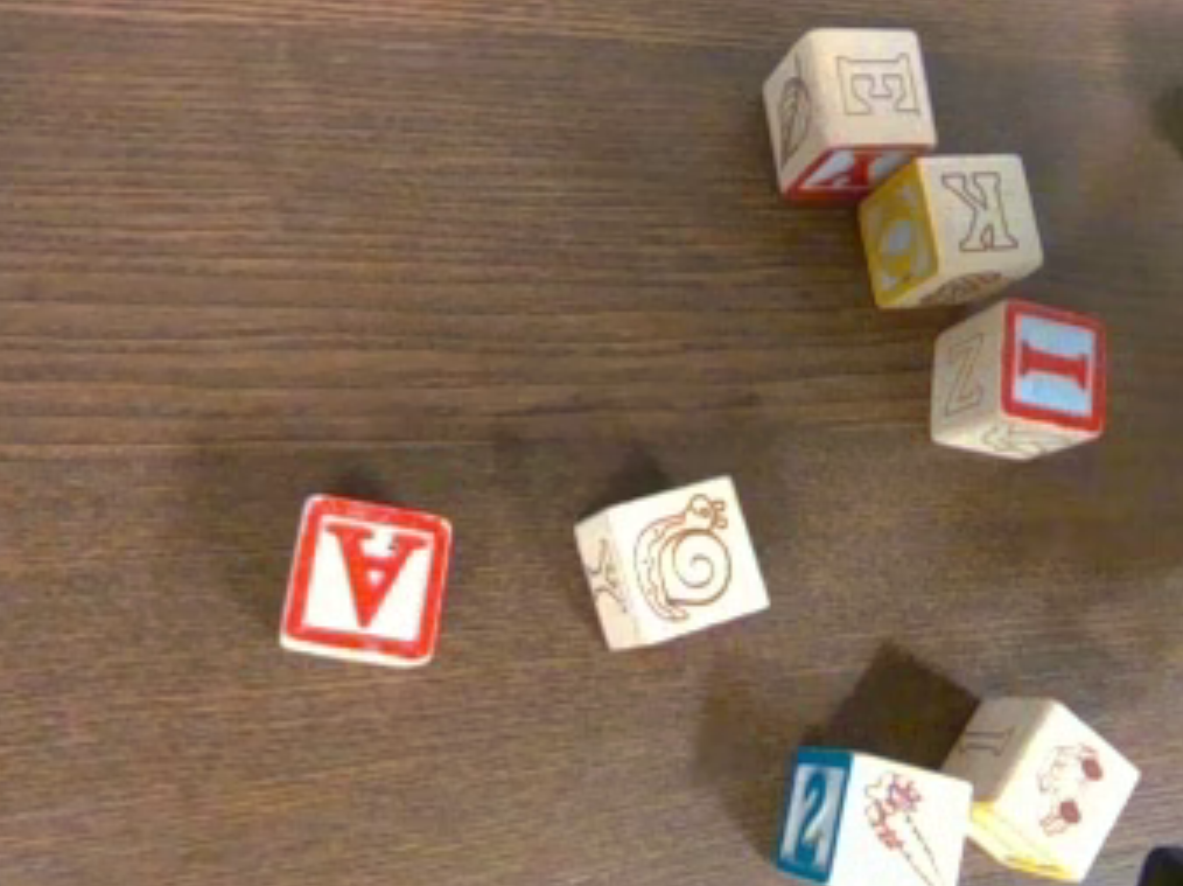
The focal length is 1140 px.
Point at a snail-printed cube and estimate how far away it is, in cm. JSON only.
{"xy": [670, 565], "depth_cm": 24.4}
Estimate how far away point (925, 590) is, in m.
0.29
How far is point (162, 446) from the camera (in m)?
0.25
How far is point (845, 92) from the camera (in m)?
0.28
